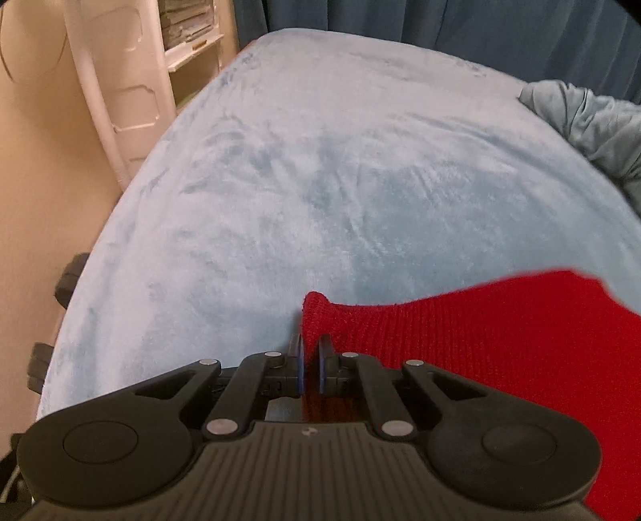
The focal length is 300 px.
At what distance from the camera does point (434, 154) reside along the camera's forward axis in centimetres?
34.9

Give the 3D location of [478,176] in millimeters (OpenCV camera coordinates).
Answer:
(220, -118, 331)

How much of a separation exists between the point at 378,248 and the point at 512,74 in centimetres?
120.3

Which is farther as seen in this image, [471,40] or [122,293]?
[471,40]

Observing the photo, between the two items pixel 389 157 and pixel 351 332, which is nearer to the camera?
pixel 351 332

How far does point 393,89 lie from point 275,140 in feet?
1.074

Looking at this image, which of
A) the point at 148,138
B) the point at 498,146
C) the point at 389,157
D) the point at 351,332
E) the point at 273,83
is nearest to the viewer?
the point at 351,332

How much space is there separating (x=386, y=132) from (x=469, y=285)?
0.249 metres

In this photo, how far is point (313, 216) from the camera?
10.33 inches

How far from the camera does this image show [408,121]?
405 mm

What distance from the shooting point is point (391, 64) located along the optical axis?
61.7 centimetres

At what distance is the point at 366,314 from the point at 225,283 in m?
0.105

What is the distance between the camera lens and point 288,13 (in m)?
0.757

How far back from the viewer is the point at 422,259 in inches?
9.55

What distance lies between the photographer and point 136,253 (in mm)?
230

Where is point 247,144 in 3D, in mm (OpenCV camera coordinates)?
(-73, -145, 325)

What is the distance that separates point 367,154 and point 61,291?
0.693 meters

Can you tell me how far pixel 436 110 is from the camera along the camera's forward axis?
45.1cm

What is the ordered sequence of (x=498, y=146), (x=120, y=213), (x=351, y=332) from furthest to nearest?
(x=498, y=146) > (x=120, y=213) > (x=351, y=332)

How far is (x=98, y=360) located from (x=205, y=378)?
15.8 centimetres

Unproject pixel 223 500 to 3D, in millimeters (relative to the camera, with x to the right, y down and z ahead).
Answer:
(-15, 40, 38)

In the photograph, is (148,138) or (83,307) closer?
(83,307)

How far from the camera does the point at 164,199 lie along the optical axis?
269 mm
